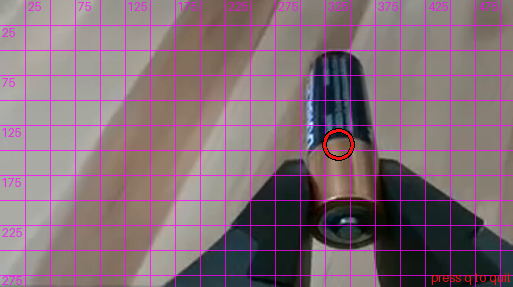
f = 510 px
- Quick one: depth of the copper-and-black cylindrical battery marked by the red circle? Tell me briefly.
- I'd estimate 98 mm.
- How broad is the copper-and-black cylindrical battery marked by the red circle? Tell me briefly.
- It measures about 13 mm.
